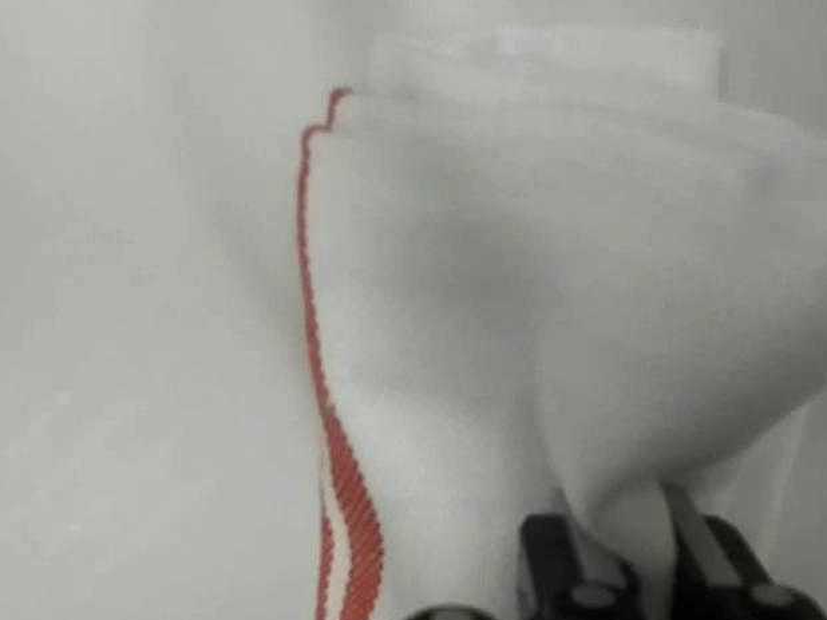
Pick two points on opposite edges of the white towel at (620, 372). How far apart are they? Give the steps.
Physical size: about 8.9 cm
Opposite edges: (607, 30), (628, 559)
Size in the image = sqrt((628 - 607)^2 + (559 - 30)^2) = 529 px
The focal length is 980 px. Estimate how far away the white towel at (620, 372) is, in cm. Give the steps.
Distance = focal length * physical size / size in the image = 980 * 8.9 / 529 = 16.5 cm
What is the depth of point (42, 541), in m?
0.24
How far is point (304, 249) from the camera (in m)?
0.18
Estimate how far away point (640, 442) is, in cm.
15.0
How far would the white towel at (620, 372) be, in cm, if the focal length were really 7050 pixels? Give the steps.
Distance = focal length * physical size / size in the image = 7050 * 8.9 / 529 = 118.6 cm
